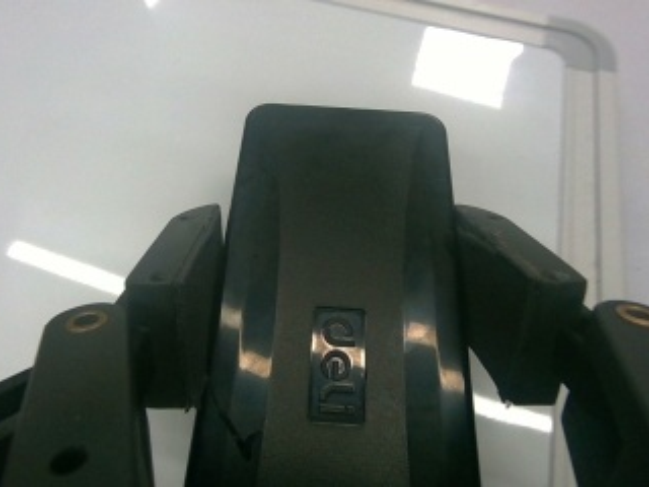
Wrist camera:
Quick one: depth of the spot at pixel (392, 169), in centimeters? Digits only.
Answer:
9.9
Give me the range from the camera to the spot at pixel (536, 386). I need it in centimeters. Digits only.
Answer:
7.8
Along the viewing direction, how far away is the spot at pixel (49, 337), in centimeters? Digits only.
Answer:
6.2
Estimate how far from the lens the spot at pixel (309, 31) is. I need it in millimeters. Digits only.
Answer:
166
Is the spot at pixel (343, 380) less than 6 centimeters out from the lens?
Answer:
no
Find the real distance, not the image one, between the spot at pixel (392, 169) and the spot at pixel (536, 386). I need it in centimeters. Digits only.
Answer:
5.1
